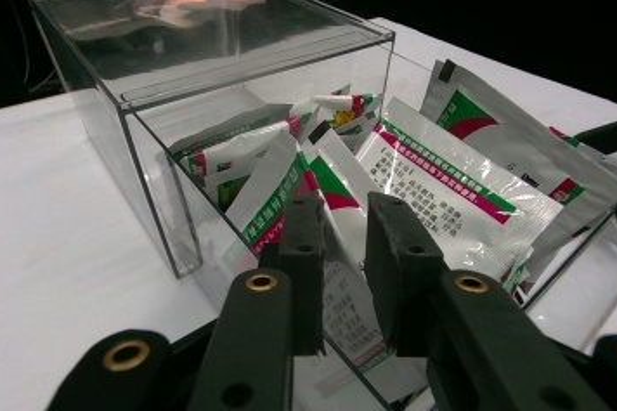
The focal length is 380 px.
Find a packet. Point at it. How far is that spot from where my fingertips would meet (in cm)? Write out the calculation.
Where the fingertips would meet: at (338, 228), depth ≈ 11.4 cm
Packet: at (484, 214), depth ≈ 12.9 cm
Forward = object depth - fingertip depth = 12.9 - 11.4 = 1.5 cm
Right of the fingertips ≈ 5.2 cm
Down from the fingertips ≈ -0.4 cm
Distance = √(forward² + right² + down²) = √(1.5² + 5.2² + (-0.4)²) = 5.4 cm
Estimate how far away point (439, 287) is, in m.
0.07
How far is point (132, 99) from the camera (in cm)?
14.6
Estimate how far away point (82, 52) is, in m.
0.18
